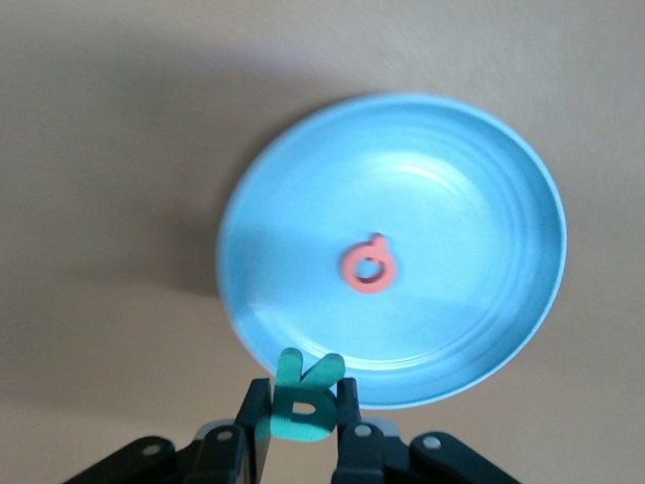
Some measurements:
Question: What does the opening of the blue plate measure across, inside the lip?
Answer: 7.4 inches

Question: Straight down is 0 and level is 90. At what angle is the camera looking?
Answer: 22 deg

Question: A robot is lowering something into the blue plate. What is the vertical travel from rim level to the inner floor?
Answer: 0.8 inches

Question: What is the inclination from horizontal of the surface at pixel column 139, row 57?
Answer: 0 deg

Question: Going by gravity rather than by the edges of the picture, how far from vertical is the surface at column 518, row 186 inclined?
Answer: 58 deg

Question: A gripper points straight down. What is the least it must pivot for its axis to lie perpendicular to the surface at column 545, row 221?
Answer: 53 deg

